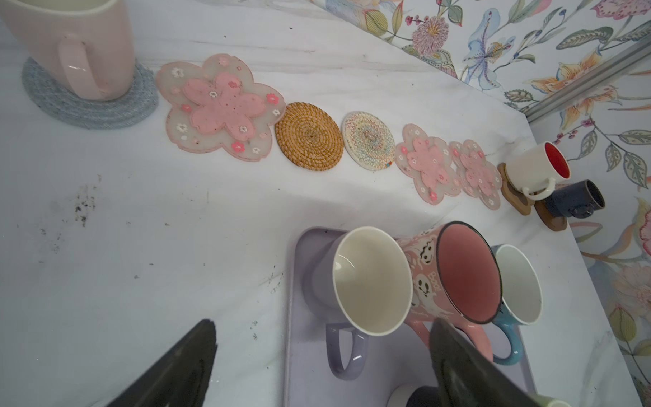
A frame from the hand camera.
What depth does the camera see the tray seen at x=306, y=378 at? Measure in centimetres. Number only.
24.7
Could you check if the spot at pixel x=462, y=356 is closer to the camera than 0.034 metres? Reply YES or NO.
NO
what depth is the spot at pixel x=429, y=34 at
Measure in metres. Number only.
0.576
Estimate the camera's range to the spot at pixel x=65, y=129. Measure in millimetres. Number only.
228
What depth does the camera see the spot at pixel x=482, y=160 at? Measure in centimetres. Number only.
54.4
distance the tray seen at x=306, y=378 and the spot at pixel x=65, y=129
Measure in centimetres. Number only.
32.7
